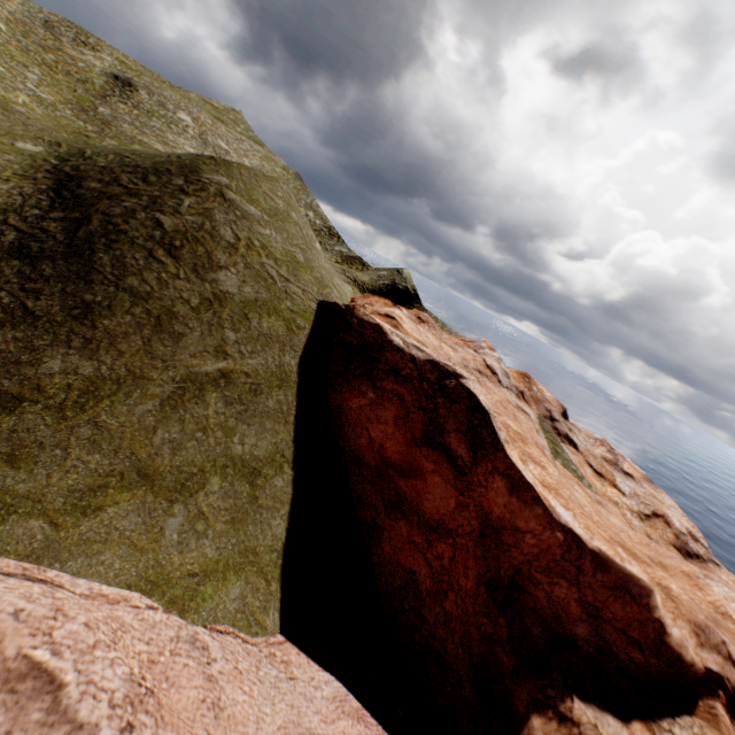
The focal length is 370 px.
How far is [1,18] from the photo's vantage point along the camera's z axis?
112 feet

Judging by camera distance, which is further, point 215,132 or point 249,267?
point 215,132

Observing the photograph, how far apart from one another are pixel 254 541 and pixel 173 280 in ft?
37.2

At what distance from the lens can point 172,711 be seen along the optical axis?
8.80 metres

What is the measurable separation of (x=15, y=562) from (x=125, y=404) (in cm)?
514

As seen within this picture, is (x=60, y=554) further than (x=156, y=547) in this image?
No

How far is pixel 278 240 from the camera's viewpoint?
20.9 m

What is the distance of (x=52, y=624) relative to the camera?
27.6ft

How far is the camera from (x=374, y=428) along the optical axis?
17891 millimetres

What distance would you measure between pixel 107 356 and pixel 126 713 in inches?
411

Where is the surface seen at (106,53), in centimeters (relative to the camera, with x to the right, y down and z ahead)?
(-3266, -3926, 4594)

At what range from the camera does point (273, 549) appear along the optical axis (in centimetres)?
1411

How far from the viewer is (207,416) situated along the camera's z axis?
48.0 feet

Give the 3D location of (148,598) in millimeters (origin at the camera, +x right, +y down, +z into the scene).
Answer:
(-6446, 6818, 10828)

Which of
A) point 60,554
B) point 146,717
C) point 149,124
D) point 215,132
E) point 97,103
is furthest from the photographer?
point 215,132

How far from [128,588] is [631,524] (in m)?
33.2

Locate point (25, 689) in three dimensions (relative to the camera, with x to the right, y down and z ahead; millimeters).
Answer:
(-6758, 6372, 7270)

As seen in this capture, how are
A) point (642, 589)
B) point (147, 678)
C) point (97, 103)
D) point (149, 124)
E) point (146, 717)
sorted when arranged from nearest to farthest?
point (146, 717), point (147, 678), point (642, 589), point (97, 103), point (149, 124)

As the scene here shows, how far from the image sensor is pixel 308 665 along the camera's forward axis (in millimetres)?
12328

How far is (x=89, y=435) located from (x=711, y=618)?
30.5 m

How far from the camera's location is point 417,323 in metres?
26.0

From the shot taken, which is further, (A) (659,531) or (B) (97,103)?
(B) (97,103)

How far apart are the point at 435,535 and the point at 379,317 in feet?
39.4
